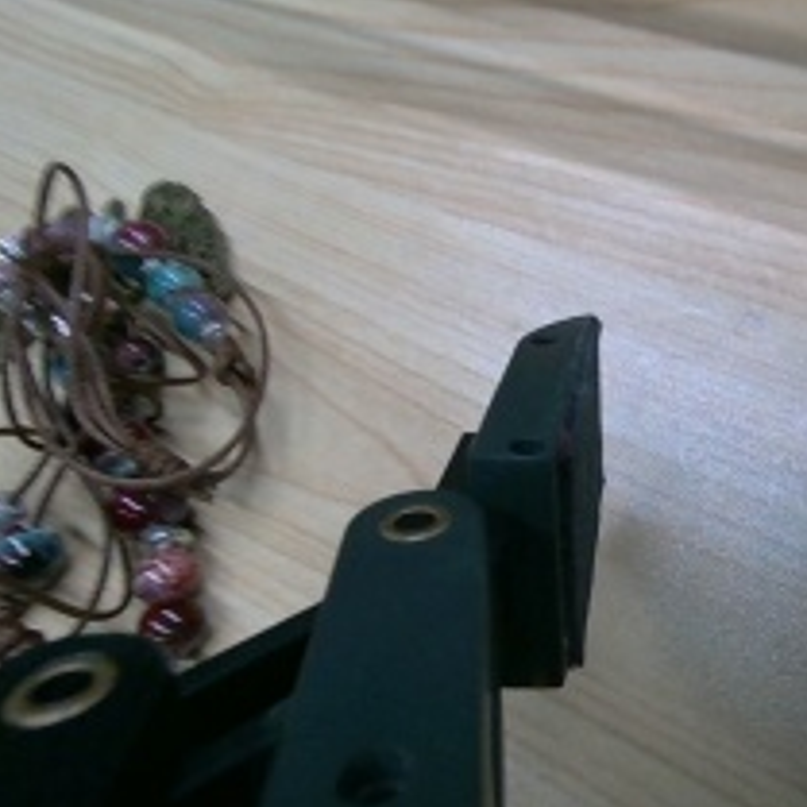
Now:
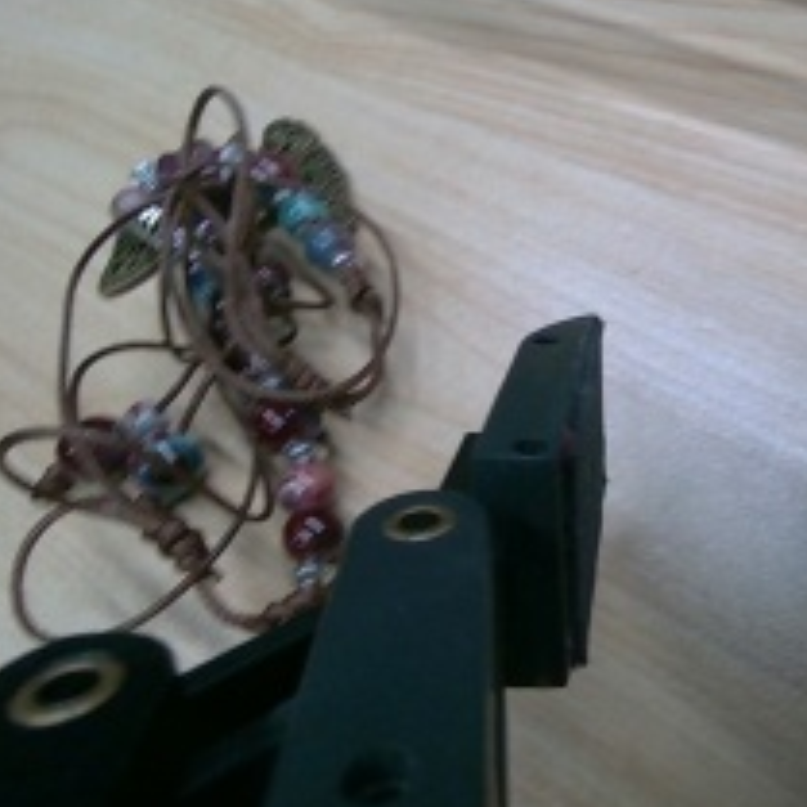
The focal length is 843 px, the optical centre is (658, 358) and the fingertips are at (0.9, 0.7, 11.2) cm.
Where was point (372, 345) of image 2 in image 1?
[243, 418]
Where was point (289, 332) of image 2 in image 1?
[153, 411]
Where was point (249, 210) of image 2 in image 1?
[101, 285]
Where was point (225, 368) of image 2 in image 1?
[79, 455]
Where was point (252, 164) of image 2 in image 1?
[121, 233]
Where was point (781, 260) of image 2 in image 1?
[662, 308]
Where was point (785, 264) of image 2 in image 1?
[666, 312]
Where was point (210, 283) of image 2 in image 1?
[68, 364]
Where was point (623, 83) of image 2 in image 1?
[510, 128]
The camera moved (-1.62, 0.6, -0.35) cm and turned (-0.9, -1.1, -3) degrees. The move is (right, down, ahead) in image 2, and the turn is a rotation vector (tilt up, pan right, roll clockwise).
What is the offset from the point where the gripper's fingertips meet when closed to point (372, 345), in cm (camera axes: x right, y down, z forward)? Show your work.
Same point in image 1: (243, 418)
Lens distortion: small
With the camera's turn undone = (243, 418) rotated by (0.9, 1.1, 3) degrees = (261, 383)
Parallax in x = 261 - 372 = -111 px
Pixels from centre = 261 - 658 = -397 px
Depth = (focal length · move right - pixels from centre · move ahead) / parallax = (843 · (-1.62) - (-397) · (-0.35)) / (-111) = (-1365.66 - 138.95) / (-111) = -1504.61 / (-111) = 13.6 cm
Right of the camera = (x - centre x) · depth / focal length = (372 - 658) · 13.6 / 843 = -4.6 cm
Down from the camera = (y - centre y) · depth / focal length = (345 - 358) · 13.6 / 843 = -0.2 cm
Offset = (right, down, depth) - fingertips = (-4.6, -0.2, 13.6) - (0.9, 0.7, 11.2) = (-5.5, -0.9, 2.4) cm
Would the fingertips close on that exact spot? no
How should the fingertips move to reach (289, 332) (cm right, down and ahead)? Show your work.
Same point in image 1: (153, 411)
Lens distortion: small
With the camera's turn undone = (153, 411) rotated by (0.9, 1.1, 3) degrees = (173, 371)
Parallax in x = 173 - 289 = -116 px
Pixels from centre = 173 - 658 = -485 px
Depth = (focal length · move right - pixels from centre · move ahead) / parallax = (843 · (-1.62) - (-485) · (-0.35)) / (-116) = (-1365.66 - 169.75) / (-116) = -1535.41 / (-116) = 13.2 cm
Right of the camera = (x - centre x) · depth / focal length = (289 - 658) · 13.2 / 843 = -5.8 cm
Down from the camera = (y - centre y) · depth / focal length = (332 - 358) · 13.2 / 843 = -0.4 cm
Offset = (right, down, depth) - fingertips = (-5.8, -0.4, 13.2) - (0.9, 0.7, 11.2) = (-6.7, -1.1, 2.0) cm
Would the fingertips close on that exact spot? no
